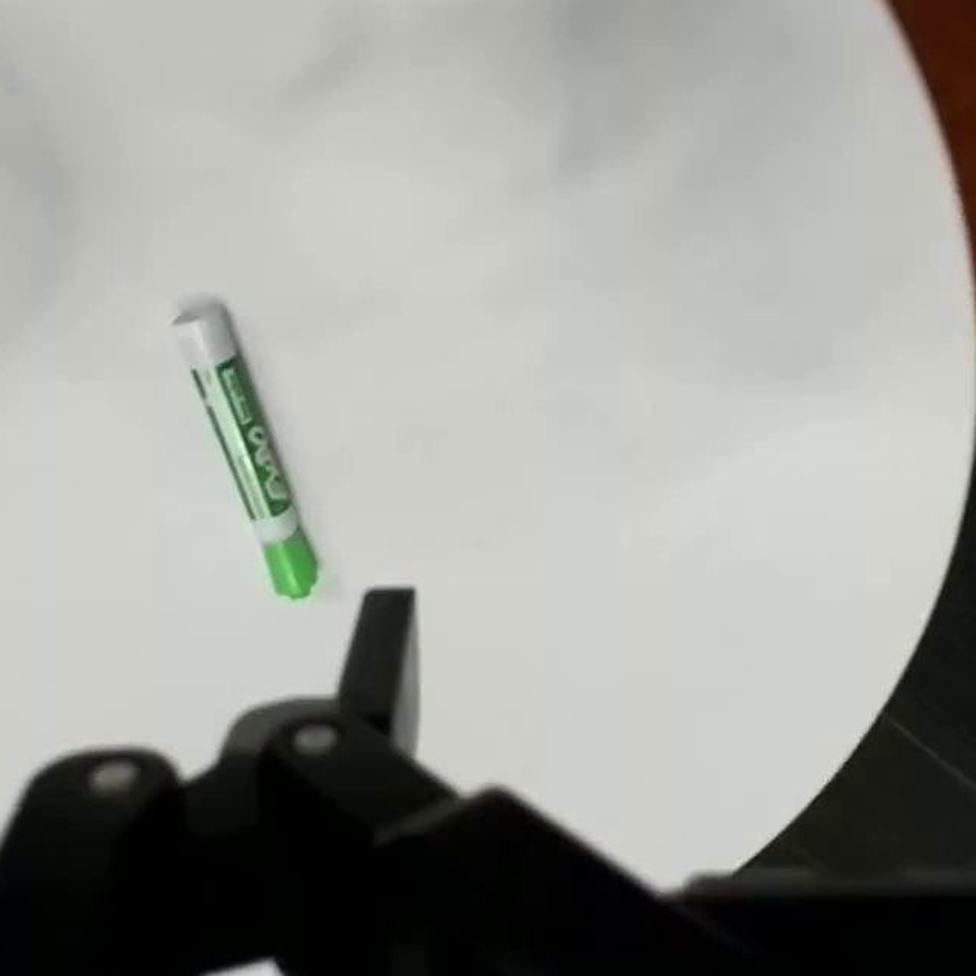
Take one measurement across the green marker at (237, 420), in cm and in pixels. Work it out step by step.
Real size ≈ 12.5 cm
Endpoints: (195, 302), (300, 597)
Size in the image = √((300 − 195)² + (597 − 302)²) = 313 px
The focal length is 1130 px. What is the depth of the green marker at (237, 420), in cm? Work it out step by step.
Distance = focal length × real size / size in the image = 1130 × 12.5 / 313 = 45.1 cm
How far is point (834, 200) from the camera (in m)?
0.40
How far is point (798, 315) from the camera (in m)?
0.41
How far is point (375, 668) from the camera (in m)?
0.13
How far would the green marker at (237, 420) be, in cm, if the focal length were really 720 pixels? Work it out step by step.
Distance = focal length × real size / size in the image = 720 × 12.5 / 313 = 28.8 cm
